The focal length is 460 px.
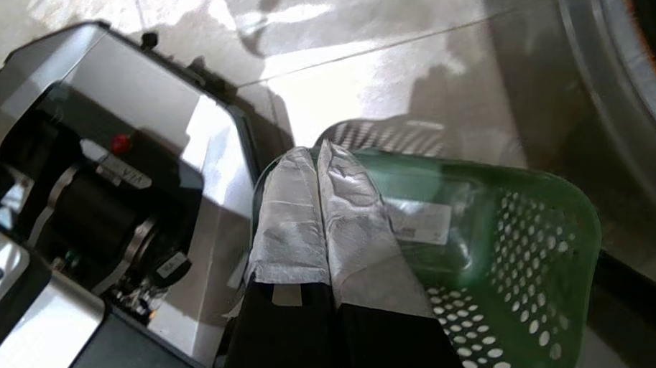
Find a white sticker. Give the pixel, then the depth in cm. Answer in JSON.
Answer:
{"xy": [422, 222], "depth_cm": 84.0}

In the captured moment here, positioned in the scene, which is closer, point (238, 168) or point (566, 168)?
point (238, 168)

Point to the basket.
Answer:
(534, 278)

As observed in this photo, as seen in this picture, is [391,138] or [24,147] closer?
[24,147]

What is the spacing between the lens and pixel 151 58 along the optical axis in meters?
0.588

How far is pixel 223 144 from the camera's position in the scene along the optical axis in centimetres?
59.8

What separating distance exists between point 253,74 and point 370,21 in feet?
0.729

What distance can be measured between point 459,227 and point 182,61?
0.581m

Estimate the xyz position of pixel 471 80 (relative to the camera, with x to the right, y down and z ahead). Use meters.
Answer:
(0.235, -0.171, 0.796)

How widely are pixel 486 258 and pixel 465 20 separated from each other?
0.399m

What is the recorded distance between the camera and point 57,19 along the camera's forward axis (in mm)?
840

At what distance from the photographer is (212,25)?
32.23 inches

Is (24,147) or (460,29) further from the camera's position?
(460,29)

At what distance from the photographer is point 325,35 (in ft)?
2.647

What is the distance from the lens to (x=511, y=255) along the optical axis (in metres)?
0.733

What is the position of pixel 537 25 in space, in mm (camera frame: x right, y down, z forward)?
(330, -253, 774)

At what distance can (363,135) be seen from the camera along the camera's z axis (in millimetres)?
829

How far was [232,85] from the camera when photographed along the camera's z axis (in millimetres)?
834

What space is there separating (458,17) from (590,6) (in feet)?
1.054
